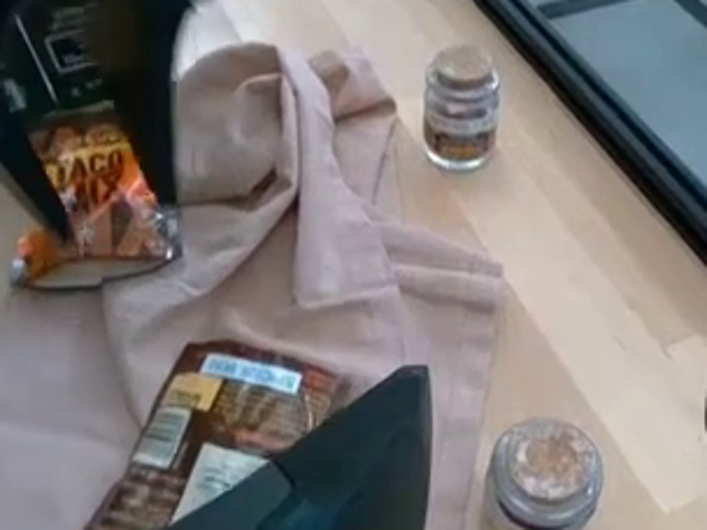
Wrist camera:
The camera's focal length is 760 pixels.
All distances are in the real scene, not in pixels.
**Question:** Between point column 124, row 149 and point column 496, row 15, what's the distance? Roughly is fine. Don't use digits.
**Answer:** Twenty-six centimetres.

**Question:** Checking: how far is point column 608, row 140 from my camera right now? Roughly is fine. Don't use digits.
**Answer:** Forty-three centimetres.

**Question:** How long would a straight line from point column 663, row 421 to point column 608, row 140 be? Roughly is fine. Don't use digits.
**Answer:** Eighteen centimetres.

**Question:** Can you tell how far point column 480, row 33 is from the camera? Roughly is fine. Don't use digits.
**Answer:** Fifty-one centimetres.

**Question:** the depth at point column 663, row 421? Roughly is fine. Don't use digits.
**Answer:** Thirty-two centimetres.

